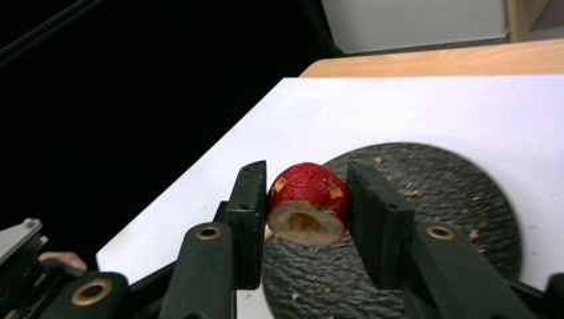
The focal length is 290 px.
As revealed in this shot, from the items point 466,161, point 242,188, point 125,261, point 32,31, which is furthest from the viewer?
point 32,31

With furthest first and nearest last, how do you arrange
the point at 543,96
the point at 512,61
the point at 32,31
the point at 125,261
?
the point at 32,31
the point at 125,261
the point at 512,61
the point at 543,96

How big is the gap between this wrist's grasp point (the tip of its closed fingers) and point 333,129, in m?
0.310

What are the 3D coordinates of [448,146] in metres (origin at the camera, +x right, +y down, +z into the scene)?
(0.168, -0.012, 0.288)

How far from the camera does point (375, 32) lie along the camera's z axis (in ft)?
5.167

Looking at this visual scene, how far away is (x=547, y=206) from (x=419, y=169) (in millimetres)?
91

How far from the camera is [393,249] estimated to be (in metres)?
0.070

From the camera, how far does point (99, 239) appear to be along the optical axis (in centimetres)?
104.3

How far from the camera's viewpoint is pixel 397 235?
0.070m

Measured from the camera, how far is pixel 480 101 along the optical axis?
1.007ft

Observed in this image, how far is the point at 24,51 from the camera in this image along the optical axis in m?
0.812

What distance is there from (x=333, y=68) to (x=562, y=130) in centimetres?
39.1

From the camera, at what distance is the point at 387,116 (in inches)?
14.55

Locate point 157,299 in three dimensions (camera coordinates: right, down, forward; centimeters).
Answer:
(-2.6, 3.0, 6.1)

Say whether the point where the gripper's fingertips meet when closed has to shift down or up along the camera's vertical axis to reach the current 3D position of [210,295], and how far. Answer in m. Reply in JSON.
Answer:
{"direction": "down", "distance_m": 0.016}

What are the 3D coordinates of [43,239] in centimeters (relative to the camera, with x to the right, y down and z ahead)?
(-19.6, 6.7, 23.6)

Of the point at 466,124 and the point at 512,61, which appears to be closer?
the point at 466,124

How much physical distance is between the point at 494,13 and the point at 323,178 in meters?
1.576

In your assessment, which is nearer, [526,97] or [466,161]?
[466,161]

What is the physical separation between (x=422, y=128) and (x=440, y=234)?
0.959 feet

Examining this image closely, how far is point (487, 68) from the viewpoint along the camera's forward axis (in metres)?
0.353

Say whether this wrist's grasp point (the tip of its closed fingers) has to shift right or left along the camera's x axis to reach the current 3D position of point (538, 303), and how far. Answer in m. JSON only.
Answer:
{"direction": "right", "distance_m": 0.038}

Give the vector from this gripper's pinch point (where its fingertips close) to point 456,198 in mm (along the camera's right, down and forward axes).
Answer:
(131, 25, 117)

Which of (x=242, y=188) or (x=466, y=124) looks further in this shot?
(x=466, y=124)

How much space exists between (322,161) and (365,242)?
295mm

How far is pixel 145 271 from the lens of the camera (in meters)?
0.402

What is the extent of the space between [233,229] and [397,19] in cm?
168.7
